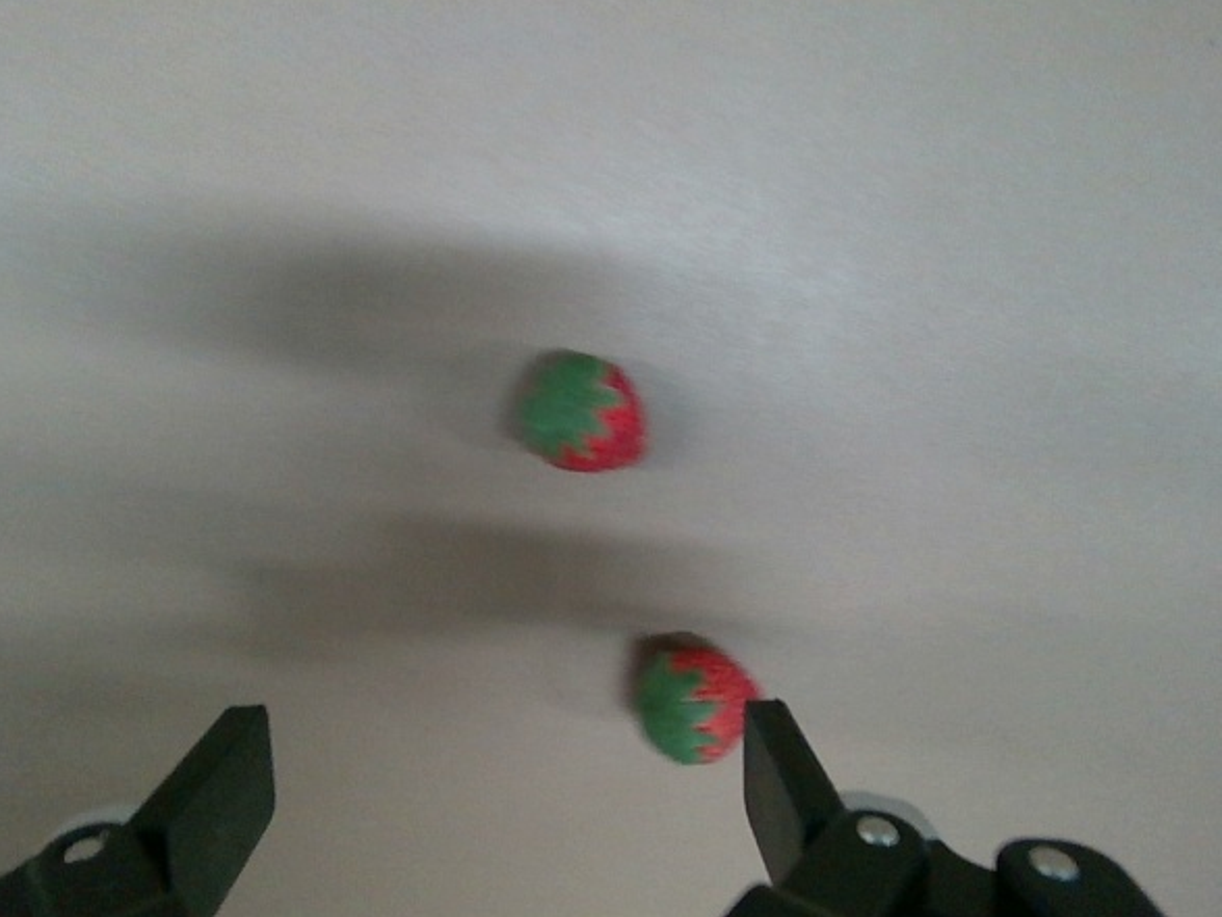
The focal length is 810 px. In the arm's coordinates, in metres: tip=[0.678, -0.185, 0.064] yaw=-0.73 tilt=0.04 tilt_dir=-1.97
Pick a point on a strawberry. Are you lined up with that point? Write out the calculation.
Strawberry: pixel (582, 416)
Going straight down, the gripper lands at: (519, 590)
Offset right in the picture ≈ 0.018 m
Offset up in the picture ≈ 0.055 m
Picture right, in the arm's axes = (cos(yaw), sin(yaw)) = (cos(-0.73), sin(-0.73)) = (0.745, -0.667)
Picture up, in the arm's axes = (-sin(yaw), cos(yaw)) = (0.667, 0.745)
Move = offset right · picture right + offset up · picture up = 0.018 · (0.745, -0.667) + 0.055 · (0.667, 0.745) = (0.050, 0.029) m
Goal = tip + move = (0.678, -0.185) + (0.050, 0.029) = (0.728, -0.156) m
Distance to move = √(0.050² + 0.029²) = 0.058 m
Lined up (within 0.02 m)? 0.058 ≥ 0.02, so no
